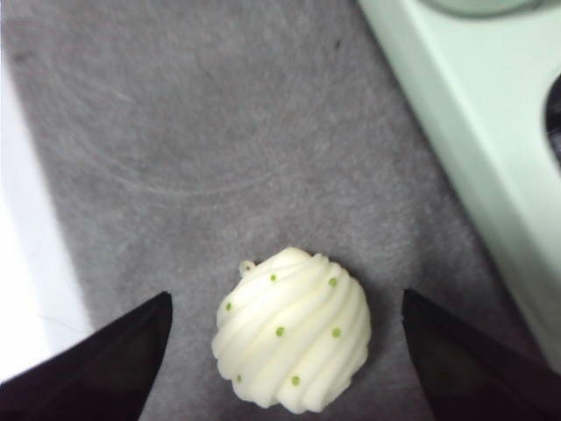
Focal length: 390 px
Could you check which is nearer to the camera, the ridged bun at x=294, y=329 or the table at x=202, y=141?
The ridged bun is closer to the camera.
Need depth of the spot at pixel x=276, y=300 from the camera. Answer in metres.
Estimated at 0.131 metres.
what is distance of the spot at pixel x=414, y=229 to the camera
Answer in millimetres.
The depth is 168 millimetres.
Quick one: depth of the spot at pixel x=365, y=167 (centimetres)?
Estimated at 17.3 centimetres.
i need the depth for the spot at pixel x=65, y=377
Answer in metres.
Somewhere near 0.076 metres.
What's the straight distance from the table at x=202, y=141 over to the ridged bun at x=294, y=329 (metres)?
Straight line: 0.091 metres.
